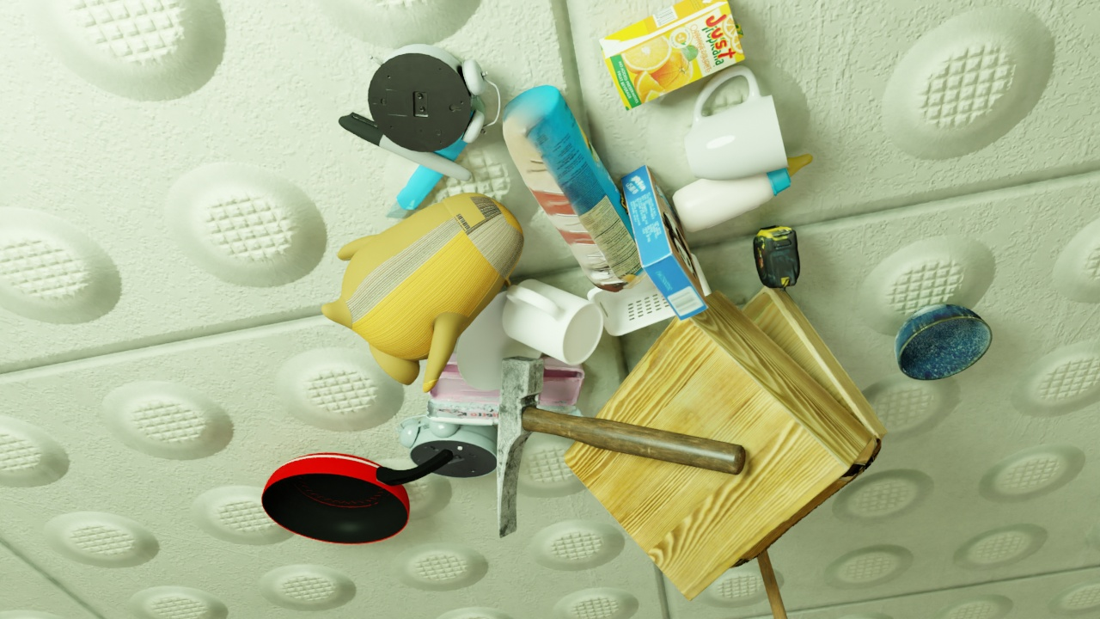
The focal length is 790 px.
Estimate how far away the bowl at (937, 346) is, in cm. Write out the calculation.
Edge pixels: (895, 341), (992, 341)
Actual size ≈ 12.2 cm
Apparent size = 992 - 895 = 97 px
Depth = focal length * actual size / apparent size = 790 * 12.2 / 97 = 99.4 cm
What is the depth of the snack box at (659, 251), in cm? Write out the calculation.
Edge pixels: (628, 173), (693, 316)
Actual size ≈ 16.0 cm
Apparent size = sqrt((693 - 628)^2 + (316 - 173)^2) = 157 px
Depth = focal length * actual size / apparent size = 790 * 16.0 / 157 = 80.5 cm
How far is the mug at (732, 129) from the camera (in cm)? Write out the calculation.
Edge pixels: (736, 65), (736, 179)
Actual size ≈ 11.2 cm
Apparent size = 179 - 65 = 114 px
Depth = focal length * actual size / apparent size = 790 * 11.2 / 114 = 77.6 cm
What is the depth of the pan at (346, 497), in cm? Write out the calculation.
Edge pixels: (270, 475), (436, 470)
Actual size ≈ 23.3 cm
Apparent size = sqrt((436 - 270)^2 + (475 - 470)^2) = 166 px
Depth = focal length * actual size / apparent size = 790 * 23.3 / 166 = 110.9 cm
